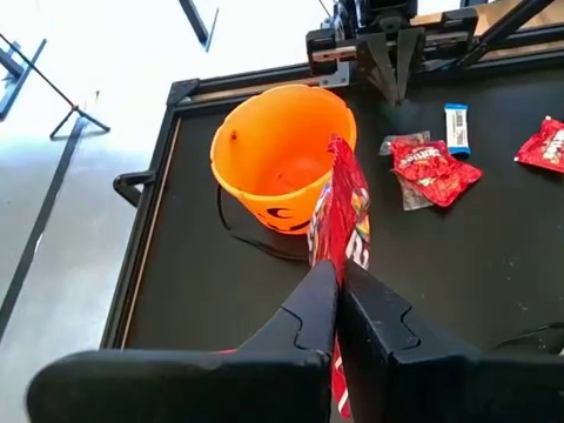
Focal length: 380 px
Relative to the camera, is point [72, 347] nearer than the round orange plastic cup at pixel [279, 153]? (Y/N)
N
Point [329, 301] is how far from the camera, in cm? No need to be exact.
about 8 centimeters
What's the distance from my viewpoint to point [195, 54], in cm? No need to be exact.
about 230 centimeters
